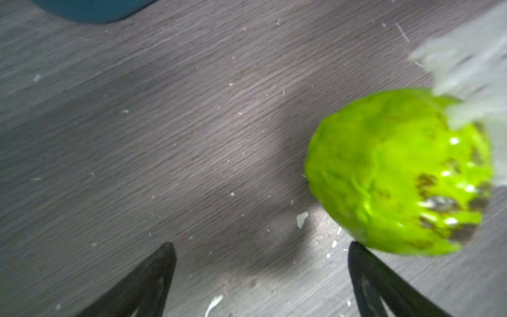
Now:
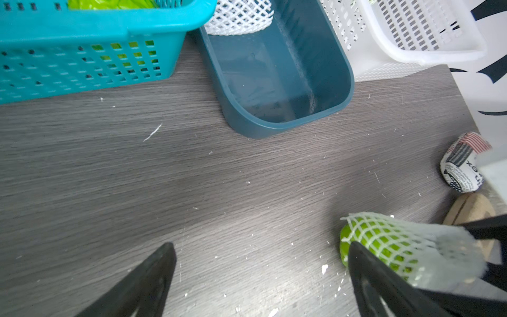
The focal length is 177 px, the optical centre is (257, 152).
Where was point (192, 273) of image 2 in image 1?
[58, 278]
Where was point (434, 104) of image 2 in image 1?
out of view
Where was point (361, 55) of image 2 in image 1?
out of view
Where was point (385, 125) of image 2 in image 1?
out of view
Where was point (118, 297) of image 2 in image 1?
on the gripper
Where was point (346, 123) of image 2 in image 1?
out of view
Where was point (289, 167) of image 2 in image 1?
[204, 62]
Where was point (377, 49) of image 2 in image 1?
out of view
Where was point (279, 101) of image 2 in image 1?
out of view
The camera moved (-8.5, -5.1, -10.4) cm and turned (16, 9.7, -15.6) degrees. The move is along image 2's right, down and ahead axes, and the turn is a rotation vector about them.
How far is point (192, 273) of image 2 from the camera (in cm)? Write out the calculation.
Same point in image 1: (58, 278)
Lens distortion: small, but non-square pixels can throw off triangulation
Estimated depth: about 16.5 cm
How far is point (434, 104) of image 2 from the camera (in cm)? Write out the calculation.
Same point in image 1: out of view, so can't triangulate
Estimated depth: about 38.8 cm
